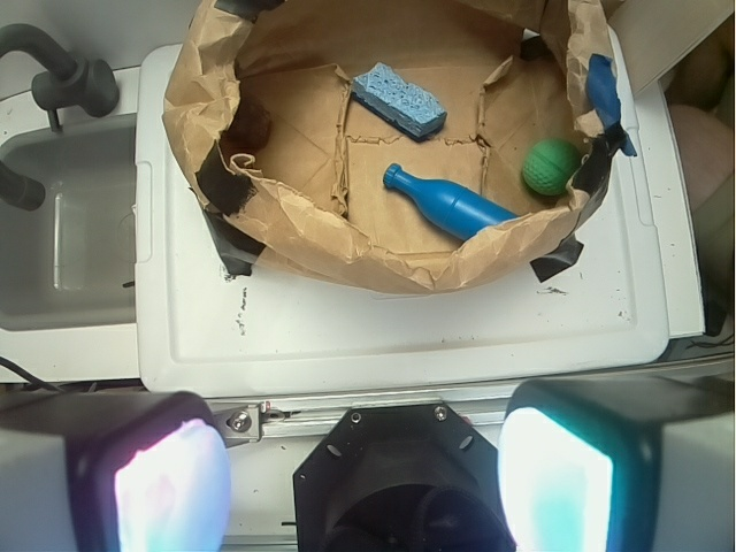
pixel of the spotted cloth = not in frame
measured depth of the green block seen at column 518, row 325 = green block not found
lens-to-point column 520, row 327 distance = 278 millimeters
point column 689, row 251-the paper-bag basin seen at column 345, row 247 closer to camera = the paper-bag basin seen at column 345, row 247
